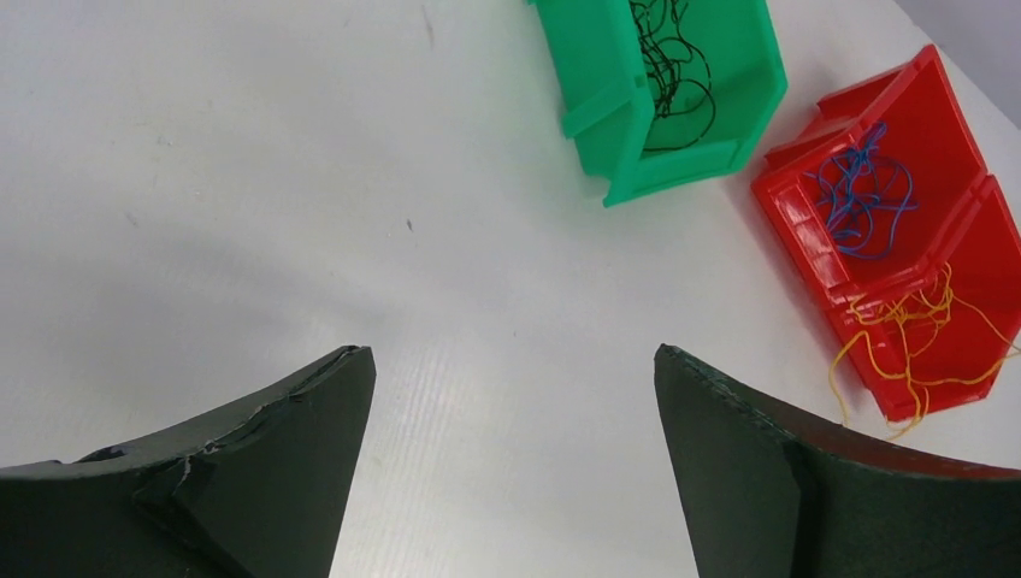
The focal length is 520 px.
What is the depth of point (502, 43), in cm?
33.1
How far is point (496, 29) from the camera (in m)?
0.331
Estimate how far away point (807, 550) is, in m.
0.071
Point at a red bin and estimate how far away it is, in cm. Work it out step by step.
Location: (939, 121)
Endpoints: (837, 92), (962, 404)
Apparent size = sqrt((962 - 837)^2 + (404 - 92)^2) = 336 px
Physical size ≈ 27.4 cm
Distance = focal length * physical size / apparent size = 520 * 27.4 / 336 = 42.4 cm
